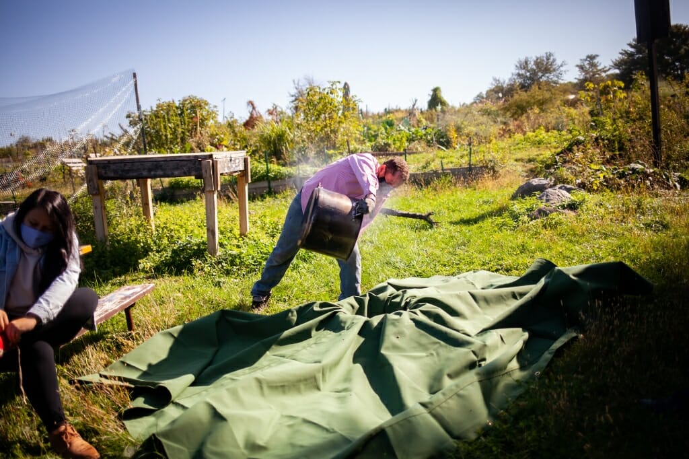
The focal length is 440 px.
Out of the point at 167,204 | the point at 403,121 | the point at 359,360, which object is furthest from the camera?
the point at 403,121

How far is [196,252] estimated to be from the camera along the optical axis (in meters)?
5.65

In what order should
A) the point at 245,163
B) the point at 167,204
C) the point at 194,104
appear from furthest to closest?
the point at 194,104, the point at 167,204, the point at 245,163

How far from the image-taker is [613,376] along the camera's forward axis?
262cm

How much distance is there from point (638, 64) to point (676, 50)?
286 centimetres

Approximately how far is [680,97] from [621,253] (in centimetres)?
701

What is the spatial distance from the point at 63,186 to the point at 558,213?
1124 centimetres

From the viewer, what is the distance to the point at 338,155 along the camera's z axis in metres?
11.9

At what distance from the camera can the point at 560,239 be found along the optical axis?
5.87 meters

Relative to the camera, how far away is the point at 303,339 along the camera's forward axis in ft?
11.1

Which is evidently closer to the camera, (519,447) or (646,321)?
(519,447)

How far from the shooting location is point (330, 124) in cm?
1213

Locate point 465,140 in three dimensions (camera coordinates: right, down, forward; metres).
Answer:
(4.01, -2.96, 14.73)

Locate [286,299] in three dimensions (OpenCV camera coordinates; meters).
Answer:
(-0.60, 0.73, 4.63)

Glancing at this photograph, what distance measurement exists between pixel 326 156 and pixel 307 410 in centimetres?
1013

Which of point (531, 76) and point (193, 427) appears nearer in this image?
point (193, 427)

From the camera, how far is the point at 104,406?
2.72 metres

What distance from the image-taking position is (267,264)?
4363 mm

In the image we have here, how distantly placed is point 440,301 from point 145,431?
2241 mm

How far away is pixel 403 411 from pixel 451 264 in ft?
10.8

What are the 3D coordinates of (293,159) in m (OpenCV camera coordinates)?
(-1.45, -1.96, 12.48)

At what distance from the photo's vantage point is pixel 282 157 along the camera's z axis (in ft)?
42.3

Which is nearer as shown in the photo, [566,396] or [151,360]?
[566,396]
